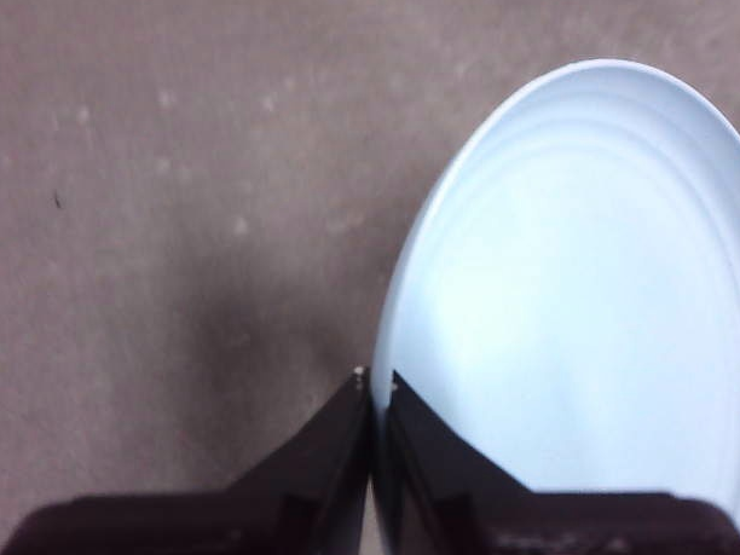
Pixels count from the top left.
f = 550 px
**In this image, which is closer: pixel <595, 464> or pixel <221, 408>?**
pixel <595, 464>

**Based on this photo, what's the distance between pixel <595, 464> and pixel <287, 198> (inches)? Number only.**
11.8

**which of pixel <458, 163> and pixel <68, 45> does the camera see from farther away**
pixel <68, 45>

